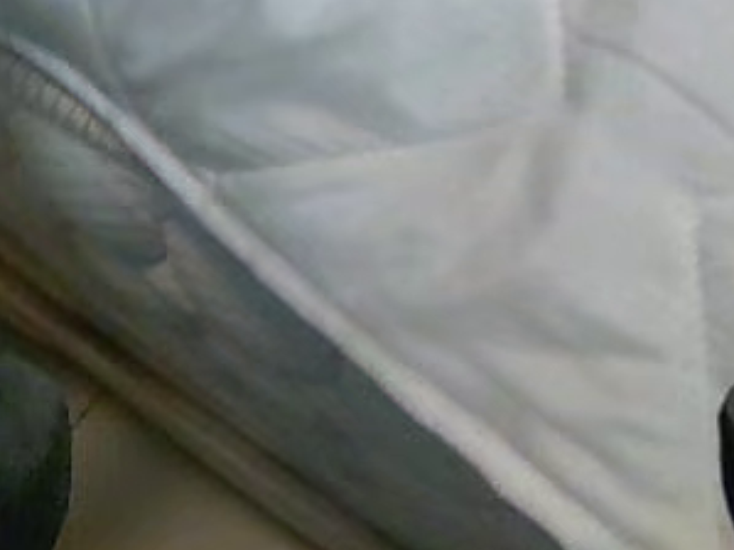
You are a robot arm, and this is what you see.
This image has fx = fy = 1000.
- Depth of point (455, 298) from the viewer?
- Approximately 8.2 in.
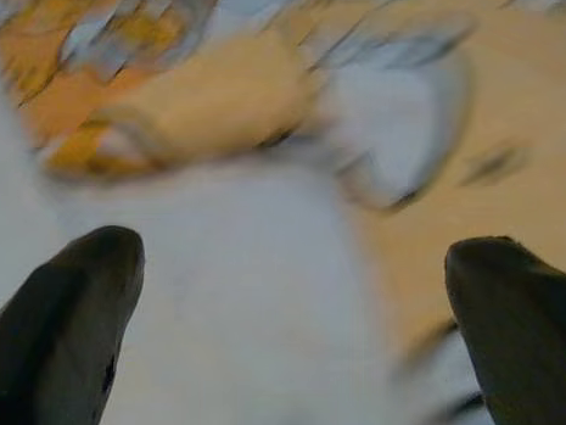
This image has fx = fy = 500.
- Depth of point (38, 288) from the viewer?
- Approximately 2.8 in.
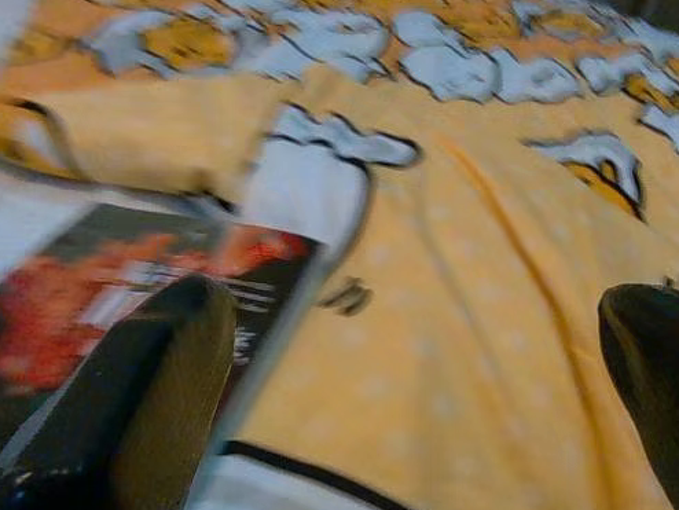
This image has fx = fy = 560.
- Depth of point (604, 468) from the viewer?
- Approximately 8.7 in.
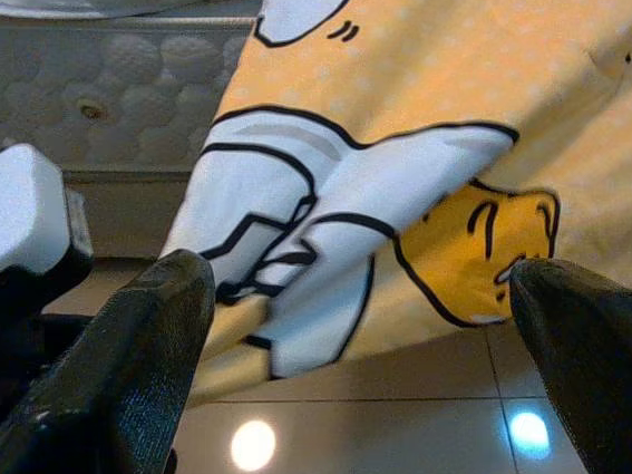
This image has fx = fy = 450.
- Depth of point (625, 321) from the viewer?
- Approximately 2.7 in.
